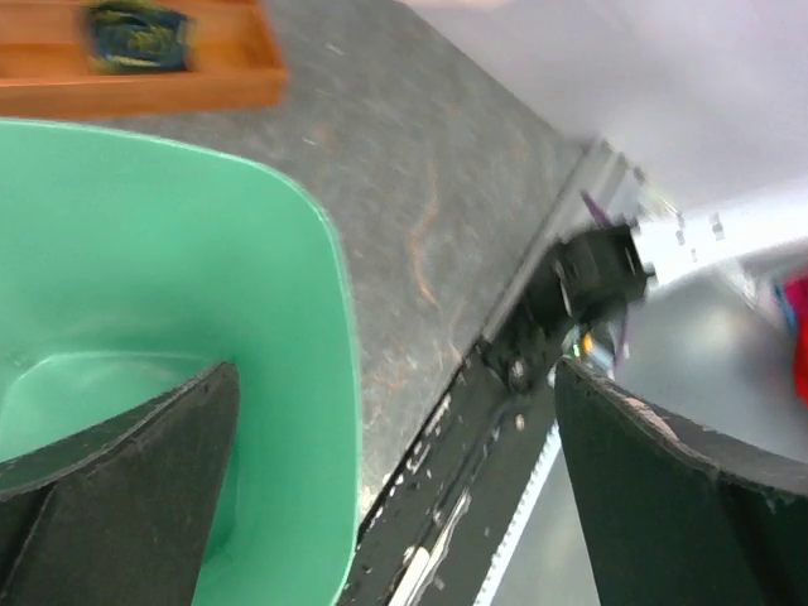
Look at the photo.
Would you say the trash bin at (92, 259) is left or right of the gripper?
Left.

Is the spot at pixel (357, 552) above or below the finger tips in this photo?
Below.

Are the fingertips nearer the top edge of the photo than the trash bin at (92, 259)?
No.

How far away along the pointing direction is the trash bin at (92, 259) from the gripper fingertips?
Approx. 13.5 cm.

